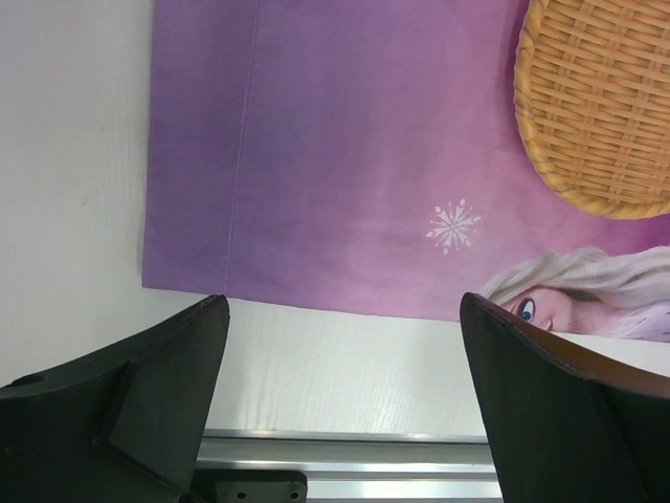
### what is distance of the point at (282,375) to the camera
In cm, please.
around 28.5 cm

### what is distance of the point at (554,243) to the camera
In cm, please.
around 27.2 cm

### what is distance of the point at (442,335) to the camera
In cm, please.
around 29.0 cm

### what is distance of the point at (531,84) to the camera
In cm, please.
around 21.7 cm

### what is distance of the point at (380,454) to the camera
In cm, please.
around 32.5 cm

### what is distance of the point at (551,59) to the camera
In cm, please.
around 21.7 cm

